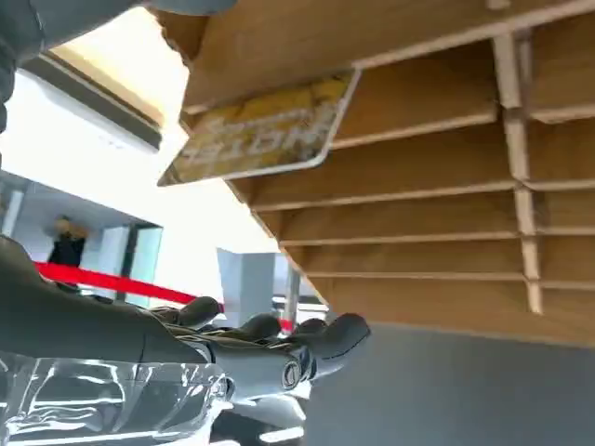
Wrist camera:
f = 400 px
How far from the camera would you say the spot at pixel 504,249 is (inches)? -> approximately 6.3 inches
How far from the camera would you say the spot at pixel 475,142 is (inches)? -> approximately 5.3 inches
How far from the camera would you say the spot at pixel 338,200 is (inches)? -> approximately 6.0 inches
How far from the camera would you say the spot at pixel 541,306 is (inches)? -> approximately 6.6 inches
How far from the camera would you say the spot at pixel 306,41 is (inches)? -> approximately 4.6 inches
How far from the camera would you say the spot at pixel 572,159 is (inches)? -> approximately 4.6 inches
